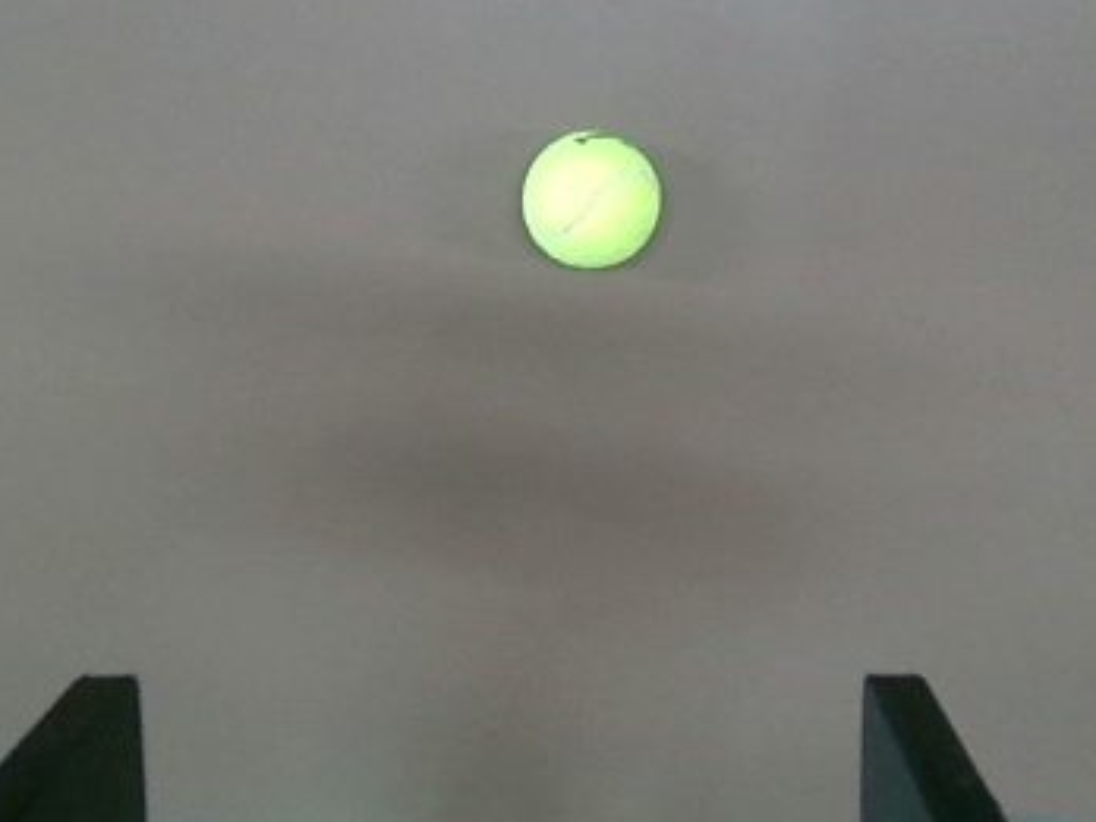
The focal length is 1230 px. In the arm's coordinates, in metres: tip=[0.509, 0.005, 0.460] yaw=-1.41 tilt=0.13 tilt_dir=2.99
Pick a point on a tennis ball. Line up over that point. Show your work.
Tennis ball: at (590, 187)
Going straight down, the gripper lands at: (597, 177)
Error right in the image ≈ -0.003 m
Error up in the image ≈ -0.005 m
Image right, in the arm's axes = (cos(yaw), sin(yaw)) = (cos(-1.41), sin(-1.41)) = (0.160, -0.987)
Image up, in the arm's axes = (-sin(yaw), cos(yaw)) = (0.987, 0.160)
Move = error right * image right + error up * image up = -0.003 * (0.160, -0.987) + (-0.005) * (0.987, 0.160) = (-0.005, 0.002) m
New position = tip + move = (0.509, 0.005) + (-0.005, 0.002) = (0.504, 0.007) m
Length of the move = sqrt((-0.005)^2 + 0.002^2) = 0.005 m
Already lined up (within 0.02 m)? 0.005 < 0.02, so yes
